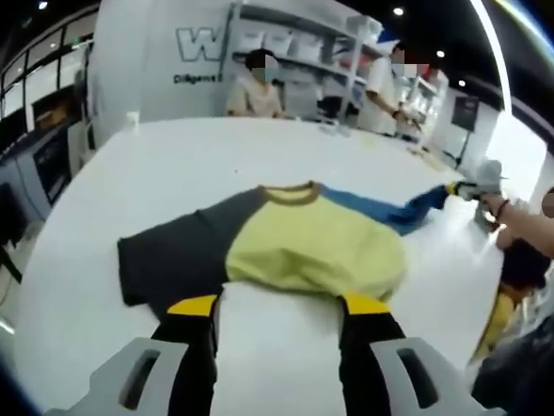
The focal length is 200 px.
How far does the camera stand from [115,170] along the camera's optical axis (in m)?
0.395

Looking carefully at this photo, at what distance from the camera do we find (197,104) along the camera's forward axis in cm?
211.8

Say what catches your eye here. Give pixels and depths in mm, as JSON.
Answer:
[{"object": "white table", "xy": [207, 163], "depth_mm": 480}, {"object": "person", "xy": [253, 91], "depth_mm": 1223}, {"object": "dark grey sleeve", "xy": [173, 256], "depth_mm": 244}, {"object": "blue sleeve", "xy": [386, 209], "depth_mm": 428}]

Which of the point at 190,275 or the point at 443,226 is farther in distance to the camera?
the point at 443,226

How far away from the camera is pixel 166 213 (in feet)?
1.035

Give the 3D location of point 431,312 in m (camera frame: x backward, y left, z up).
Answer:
(-0.221, -0.254, -0.170)

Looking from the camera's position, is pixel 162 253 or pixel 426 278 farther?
pixel 426 278

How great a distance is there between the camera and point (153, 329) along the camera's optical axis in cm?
16.3

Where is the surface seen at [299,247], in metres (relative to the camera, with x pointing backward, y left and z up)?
(-0.297, -0.034, -0.059)

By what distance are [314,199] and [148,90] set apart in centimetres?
247.0

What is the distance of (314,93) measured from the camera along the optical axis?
2062mm

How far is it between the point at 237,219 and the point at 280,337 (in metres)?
0.199

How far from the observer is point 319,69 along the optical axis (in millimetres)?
2307

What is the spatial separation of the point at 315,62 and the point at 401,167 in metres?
1.756

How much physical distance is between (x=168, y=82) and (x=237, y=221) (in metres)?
2.458

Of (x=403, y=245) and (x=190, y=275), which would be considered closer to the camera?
(x=190, y=275)

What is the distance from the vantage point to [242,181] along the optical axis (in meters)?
0.436

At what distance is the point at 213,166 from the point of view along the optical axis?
472mm
